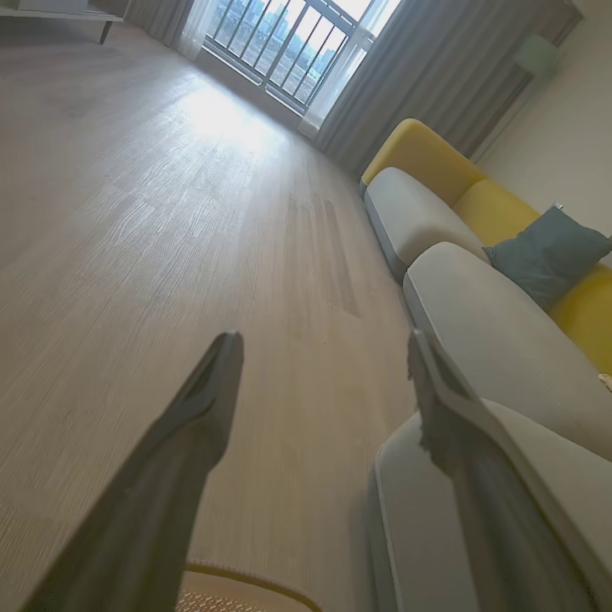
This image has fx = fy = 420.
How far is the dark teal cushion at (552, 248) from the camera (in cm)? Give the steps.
Physical span ≈ 35.7 cm
Endpoints: (531, 224), (580, 281)
Span in the image = √((580 - 531)² + (281 - 224)²) = 75 px
Distance from the camera = focal length × physical span / span in the image = 420 × 35.7 / 75 = 199.9 cm
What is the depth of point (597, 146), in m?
2.500
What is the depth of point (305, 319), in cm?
124.7
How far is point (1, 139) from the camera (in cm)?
101.5
